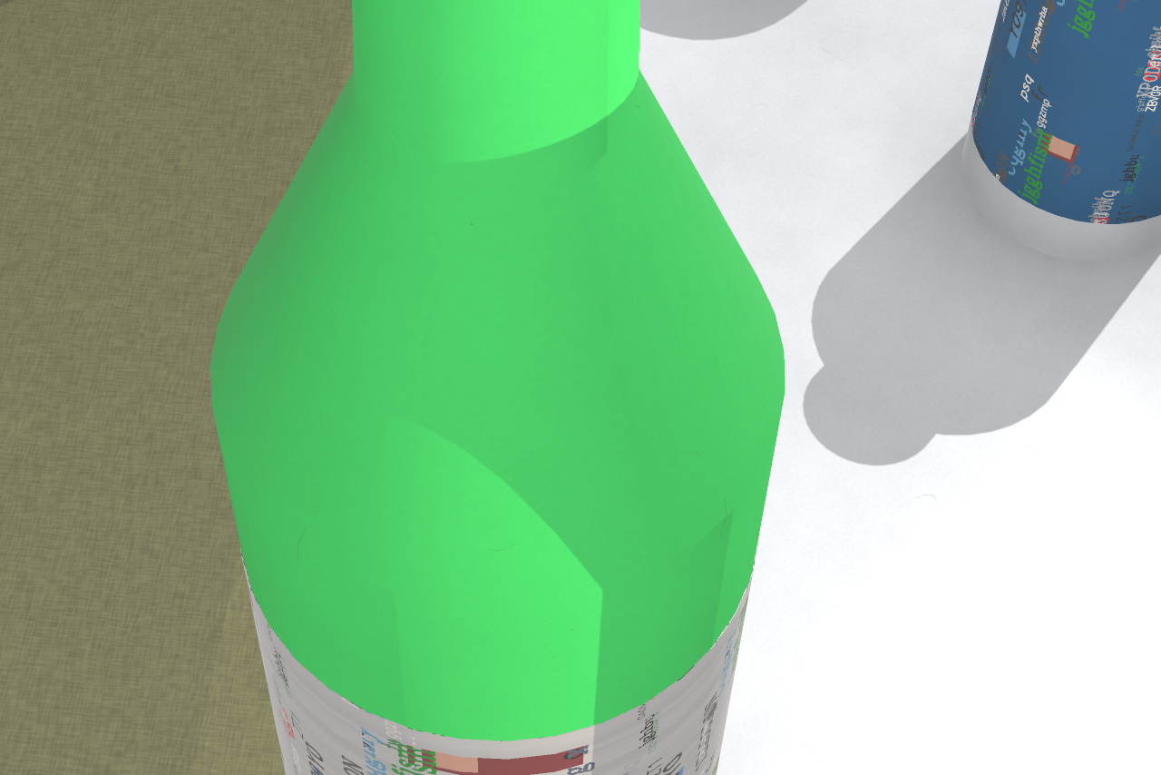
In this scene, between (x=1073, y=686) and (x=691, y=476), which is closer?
(x=691, y=476)

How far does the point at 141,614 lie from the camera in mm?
1483

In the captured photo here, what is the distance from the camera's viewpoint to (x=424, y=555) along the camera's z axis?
9.77 inches

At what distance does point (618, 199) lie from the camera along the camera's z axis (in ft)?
0.754

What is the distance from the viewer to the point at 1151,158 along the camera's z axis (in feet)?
1.634

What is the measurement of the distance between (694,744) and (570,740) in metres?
0.035

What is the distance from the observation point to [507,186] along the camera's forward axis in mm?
222

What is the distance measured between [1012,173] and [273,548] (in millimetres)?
303

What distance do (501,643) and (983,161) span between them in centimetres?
30.6

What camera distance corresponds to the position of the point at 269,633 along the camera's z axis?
29.2cm

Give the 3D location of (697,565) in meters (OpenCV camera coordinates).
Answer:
(0.015, 0.023, 0.263)

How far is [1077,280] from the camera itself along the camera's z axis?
1.725 feet

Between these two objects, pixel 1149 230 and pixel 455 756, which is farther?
pixel 1149 230

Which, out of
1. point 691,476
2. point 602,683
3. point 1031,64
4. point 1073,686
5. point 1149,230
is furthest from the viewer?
point 1149,230

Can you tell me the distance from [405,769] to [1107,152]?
0.278 metres

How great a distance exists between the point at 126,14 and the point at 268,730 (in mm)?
729

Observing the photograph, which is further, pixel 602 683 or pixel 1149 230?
pixel 1149 230

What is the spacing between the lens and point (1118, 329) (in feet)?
1.695

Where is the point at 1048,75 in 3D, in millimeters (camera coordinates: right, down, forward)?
(111, -74, 489)

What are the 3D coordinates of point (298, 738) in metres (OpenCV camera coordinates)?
(-0.043, 0.053, 0.312)

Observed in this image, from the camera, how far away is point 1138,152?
1.626 ft

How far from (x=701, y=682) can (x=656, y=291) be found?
3.09 inches

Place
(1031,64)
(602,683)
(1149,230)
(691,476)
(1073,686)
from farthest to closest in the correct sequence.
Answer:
(1149,230), (1031,64), (1073,686), (602,683), (691,476)
